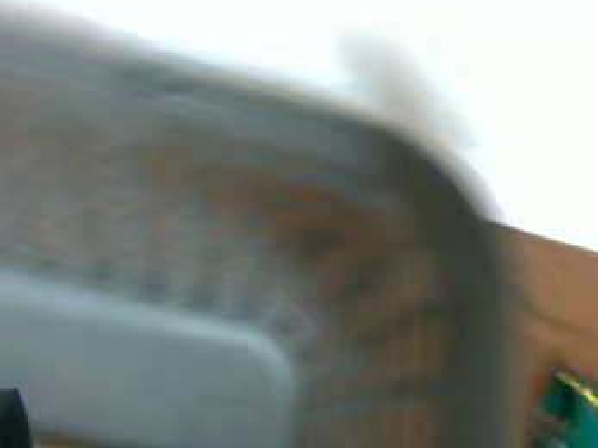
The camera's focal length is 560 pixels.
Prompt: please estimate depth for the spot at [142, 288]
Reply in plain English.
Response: The depth of the spot at [142, 288] is 42.8 centimeters.

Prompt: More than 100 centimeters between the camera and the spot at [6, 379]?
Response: no

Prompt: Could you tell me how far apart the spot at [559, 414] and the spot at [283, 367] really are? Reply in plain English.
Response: The straight-line distance between the spot at [559, 414] and the spot at [283, 367] is 24.5 centimeters.

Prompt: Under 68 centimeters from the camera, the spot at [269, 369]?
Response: yes

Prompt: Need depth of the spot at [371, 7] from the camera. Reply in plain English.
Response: The distance between the lens and the spot at [371, 7] is 36.2 centimeters.

